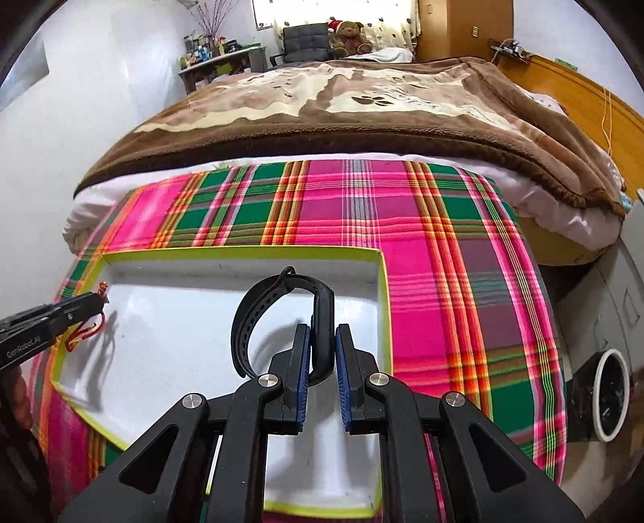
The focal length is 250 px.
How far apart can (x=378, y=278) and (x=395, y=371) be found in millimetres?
61

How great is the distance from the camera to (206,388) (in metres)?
0.138

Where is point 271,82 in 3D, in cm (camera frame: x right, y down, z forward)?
(-22.4, -85.9, 87.9)

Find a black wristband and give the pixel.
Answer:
(282, 305)

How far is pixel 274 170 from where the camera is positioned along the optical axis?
278 mm

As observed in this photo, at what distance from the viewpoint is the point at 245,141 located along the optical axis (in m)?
0.390

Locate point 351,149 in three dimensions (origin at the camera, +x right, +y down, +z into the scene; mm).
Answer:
(50, -195, 367)

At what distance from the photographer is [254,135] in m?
0.388

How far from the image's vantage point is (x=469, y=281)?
166 millimetres

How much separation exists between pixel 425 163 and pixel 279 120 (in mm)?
383

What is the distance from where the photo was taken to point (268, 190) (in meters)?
0.255

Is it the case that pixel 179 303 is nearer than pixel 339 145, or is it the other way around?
pixel 179 303

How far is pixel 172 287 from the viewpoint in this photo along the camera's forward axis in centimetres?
18.8

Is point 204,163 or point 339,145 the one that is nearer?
point 339,145

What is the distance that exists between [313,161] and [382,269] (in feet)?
0.633

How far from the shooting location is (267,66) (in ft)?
5.359

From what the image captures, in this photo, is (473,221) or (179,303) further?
(473,221)

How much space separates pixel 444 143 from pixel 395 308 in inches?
12.93
